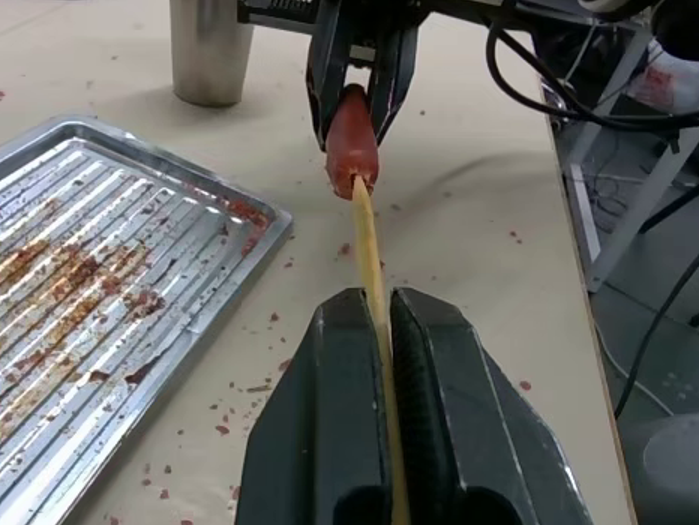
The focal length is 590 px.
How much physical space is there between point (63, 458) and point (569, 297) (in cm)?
23.5

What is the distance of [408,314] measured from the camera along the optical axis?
8.3 cm

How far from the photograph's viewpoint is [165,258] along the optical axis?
0.259 metres

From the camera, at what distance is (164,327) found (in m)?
0.227

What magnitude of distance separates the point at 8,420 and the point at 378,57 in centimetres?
18.5

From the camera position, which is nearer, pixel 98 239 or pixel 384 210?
pixel 98 239

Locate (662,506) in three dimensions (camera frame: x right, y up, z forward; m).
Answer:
(0.200, -0.156, 0.374)

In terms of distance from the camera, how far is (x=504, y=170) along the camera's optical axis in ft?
1.259

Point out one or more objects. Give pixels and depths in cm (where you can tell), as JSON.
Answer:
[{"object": "steel cup", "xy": [210, 26], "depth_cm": 35.9}, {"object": "sausage", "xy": [350, 158]}, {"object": "skewer", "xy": [368, 248], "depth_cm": 13.9}]

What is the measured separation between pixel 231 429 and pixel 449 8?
18.6 centimetres

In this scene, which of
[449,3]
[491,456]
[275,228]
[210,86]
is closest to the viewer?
[491,456]

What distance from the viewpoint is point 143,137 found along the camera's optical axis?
0.342 metres

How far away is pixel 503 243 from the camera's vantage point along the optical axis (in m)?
0.321

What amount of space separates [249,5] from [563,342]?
0.209m

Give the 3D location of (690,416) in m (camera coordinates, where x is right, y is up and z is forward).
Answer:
(0.232, -0.105, 0.401)

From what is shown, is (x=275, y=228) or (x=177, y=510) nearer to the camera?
(x=177, y=510)

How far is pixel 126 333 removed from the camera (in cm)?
22.3

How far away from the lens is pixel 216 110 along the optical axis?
388 mm
